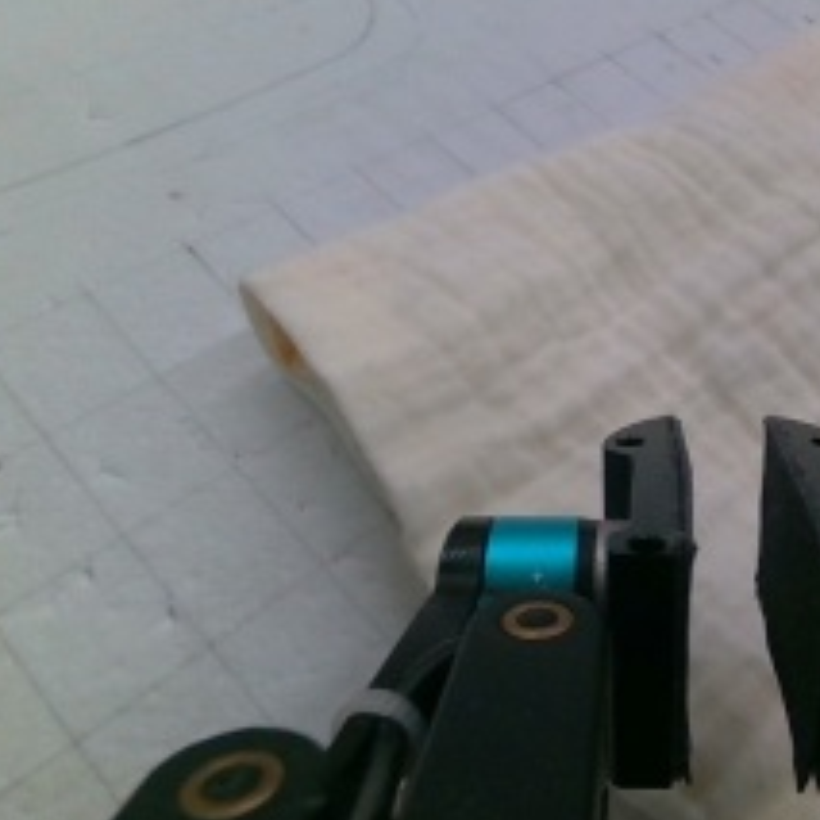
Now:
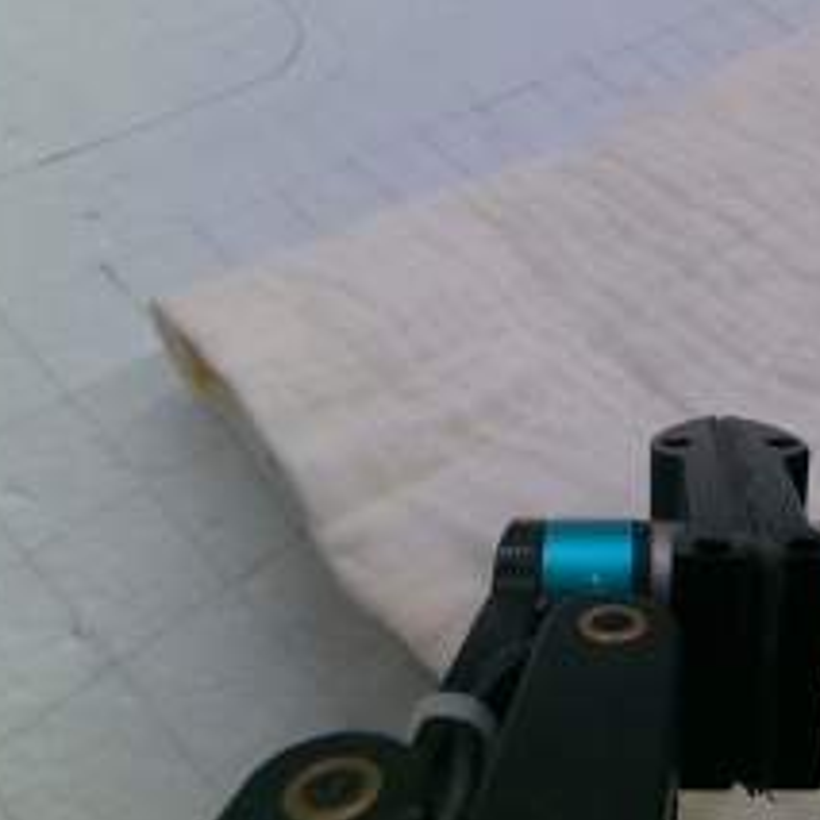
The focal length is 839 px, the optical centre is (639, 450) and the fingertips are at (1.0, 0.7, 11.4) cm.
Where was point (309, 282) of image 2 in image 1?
[392, 260]
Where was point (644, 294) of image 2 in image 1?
[725, 289]
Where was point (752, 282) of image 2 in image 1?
out of view
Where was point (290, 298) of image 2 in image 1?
[374, 281]
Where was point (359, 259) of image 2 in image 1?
[441, 240]
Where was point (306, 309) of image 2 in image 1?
[388, 293]
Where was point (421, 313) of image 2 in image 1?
[503, 302]
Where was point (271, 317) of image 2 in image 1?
[354, 299]
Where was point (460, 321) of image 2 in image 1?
[541, 309]
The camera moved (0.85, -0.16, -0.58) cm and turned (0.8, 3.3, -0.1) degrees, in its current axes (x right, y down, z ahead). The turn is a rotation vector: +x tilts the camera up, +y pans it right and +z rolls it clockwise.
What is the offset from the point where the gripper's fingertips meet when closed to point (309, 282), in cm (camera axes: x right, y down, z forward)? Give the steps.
Match in image 1: (392, 260)
Lens distortion: small
With the camera's turn undone = (392, 260) rotated by (-0.8, -3.3, 0.1) degrees = (340, 268)
Shift in x = 340 - 309 = 31 px
Pixels from centre = 340 - 639 = -299 px
Depth = (focal length × move right - pixels from centre × move ahead) / shift = (839 × 0.85 - (-299) × (-0.58)) / 31 = (713.15 - 173.42) / 31 = 539.73 / 31 = 17.4 cm
Right of the camera = (x - centre x) × depth / focal length = (309 - 639) × 17.4 / 839 = -6.8 cm
Down from the camera = (y - centre y) × depth / focal length = (282 - 450) × 17.4 / 839 = -3.5 cm
Offset = (right, down, depth) - fingertips = (-6.8, -3.5, 17.4) - (1.0, 0.7, 11.4) = (-7.8, -4.2, 6.0) cm
Between the fingers? no
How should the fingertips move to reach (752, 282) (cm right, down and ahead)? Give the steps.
Match in image 1: out of view, so can't triangulate
Estimated depth ≈ 19.7 cm
Right of the camera = (x - centre x) × depth / focal length = (752 - 639) × 19.7 / 839 = 2.7 cm
Down from the camera = (y - centre y) × depth / focal length = (282 - 450) × 19.7 / 839 = -3.9 cm
Offset = (right, down, depth) - fingertips = (2.7, -3.9, 19.7) - (1.0, 0.7, 11.4) = (1.7, -4.6, 8.3) cm
Between the fingers? no
